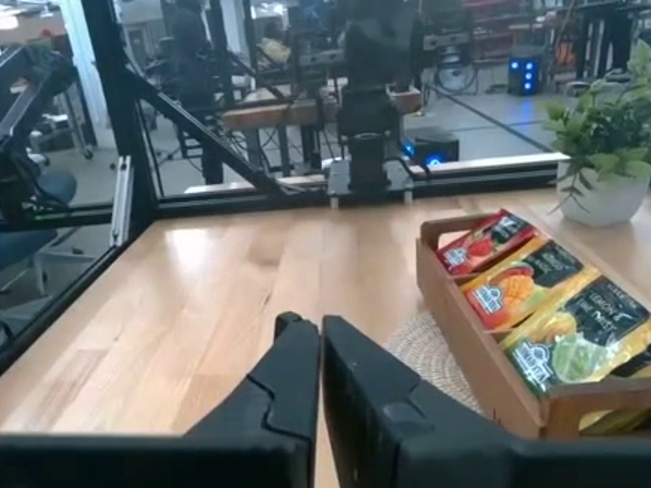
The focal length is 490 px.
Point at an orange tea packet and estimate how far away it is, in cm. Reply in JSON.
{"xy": [505, 292], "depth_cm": 33.0}
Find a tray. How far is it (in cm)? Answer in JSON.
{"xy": [535, 418], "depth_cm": 23.5}
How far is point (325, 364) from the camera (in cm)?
9.2
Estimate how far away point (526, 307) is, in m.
0.311
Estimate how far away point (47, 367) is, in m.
0.436
